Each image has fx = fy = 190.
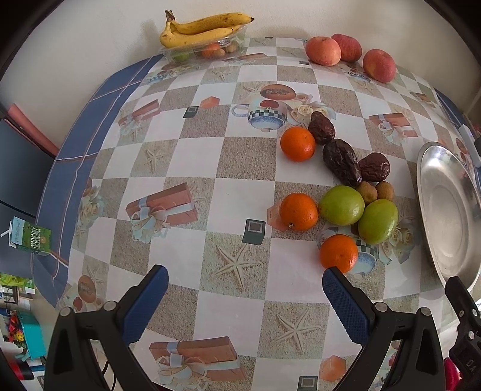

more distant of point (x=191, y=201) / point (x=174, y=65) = point (x=174, y=65)
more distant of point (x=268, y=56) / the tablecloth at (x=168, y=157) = point (x=268, y=56)
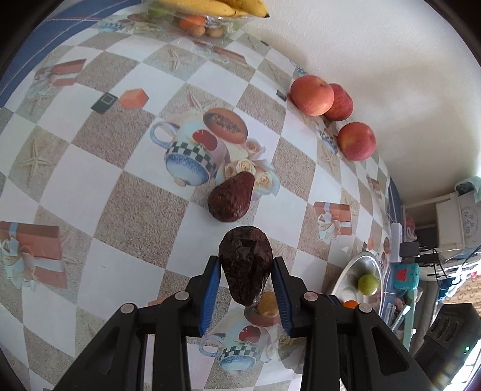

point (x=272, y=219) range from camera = 194 millimetres
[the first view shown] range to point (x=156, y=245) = 188 millimetres
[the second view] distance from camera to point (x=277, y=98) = 247 millimetres
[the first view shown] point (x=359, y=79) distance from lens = 251 millimetres
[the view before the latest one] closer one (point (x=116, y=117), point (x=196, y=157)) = point (x=196, y=157)
